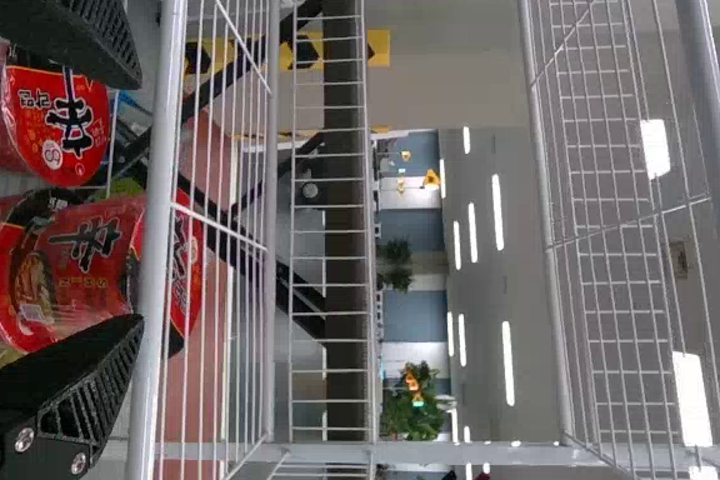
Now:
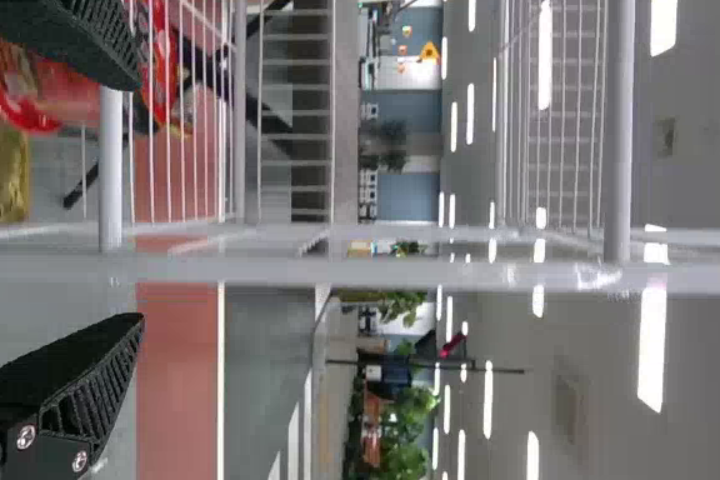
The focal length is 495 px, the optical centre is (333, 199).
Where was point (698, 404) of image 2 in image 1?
out of view
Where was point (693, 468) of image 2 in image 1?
out of view
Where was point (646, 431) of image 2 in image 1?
out of view
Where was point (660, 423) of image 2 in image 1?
out of view
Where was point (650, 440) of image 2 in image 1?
out of view
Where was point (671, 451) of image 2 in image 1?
out of view
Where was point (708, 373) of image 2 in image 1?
out of view
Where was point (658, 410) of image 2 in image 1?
out of view
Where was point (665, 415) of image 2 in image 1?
out of view
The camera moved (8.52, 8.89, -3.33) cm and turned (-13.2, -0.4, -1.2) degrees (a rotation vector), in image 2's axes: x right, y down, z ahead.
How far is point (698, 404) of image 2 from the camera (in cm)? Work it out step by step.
Match in image 1: out of view, so can't triangulate
Estimated depth ≈ 226.2 cm
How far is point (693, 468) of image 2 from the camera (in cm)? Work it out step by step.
Match in image 1: out of view, so can't triangulate
Estimated depth ≈ 230.2 cm
